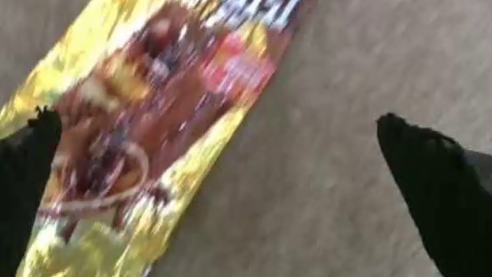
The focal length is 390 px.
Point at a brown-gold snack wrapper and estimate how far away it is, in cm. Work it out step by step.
Pixel: (166, 59)
Edge pixels: (26, 80), (198, 186)
Span in pixels = sqrt((198 - 26)^2 + (186 - 80)^2) = 202 px
True span: about 7.3 cm
Distance = focal length * true span / span in pixels = 390 * 7.3 / 202 = 14.1 cm
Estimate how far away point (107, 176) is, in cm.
14.4
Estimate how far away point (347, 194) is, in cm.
16.0
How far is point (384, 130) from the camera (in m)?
0.12
